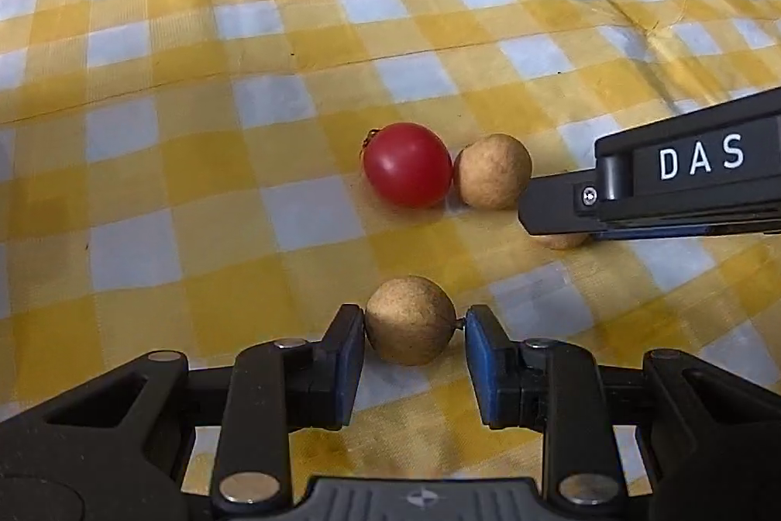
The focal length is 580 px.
The cherry tomato located at (407,166) is roughly 3.0cm across.
Of the pair the cherry tomato located at (407,166) and the yellow checked cloth, the one farther out is the yellow checked cloth.
The range from the camera to the tan round fruit located at (411,316) is 14.8cm.
The Euclidean distance from the tan round fruit located at (411,316) to the yellow checked cloth located at (170,40) measures 17.4cm.
